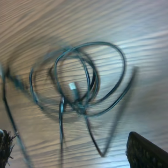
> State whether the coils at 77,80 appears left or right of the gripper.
right
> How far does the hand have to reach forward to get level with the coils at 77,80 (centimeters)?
roughly 20.4 cm
